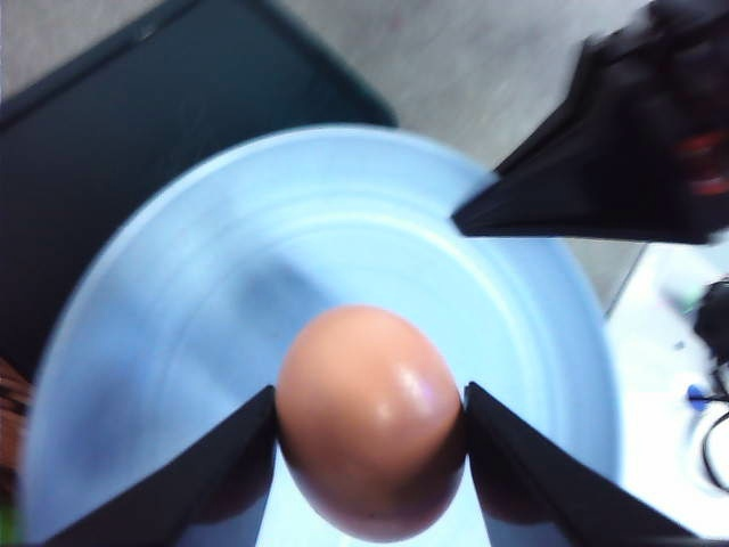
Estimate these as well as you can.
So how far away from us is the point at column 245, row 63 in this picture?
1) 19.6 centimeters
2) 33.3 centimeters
2)
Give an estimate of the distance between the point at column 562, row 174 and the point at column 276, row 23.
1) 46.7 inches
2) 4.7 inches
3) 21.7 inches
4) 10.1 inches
4)
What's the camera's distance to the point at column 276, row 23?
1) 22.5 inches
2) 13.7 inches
2)
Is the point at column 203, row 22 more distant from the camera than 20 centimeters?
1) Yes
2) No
1)
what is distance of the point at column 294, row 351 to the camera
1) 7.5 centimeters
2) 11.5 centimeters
2)
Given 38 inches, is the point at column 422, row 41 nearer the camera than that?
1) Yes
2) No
1)
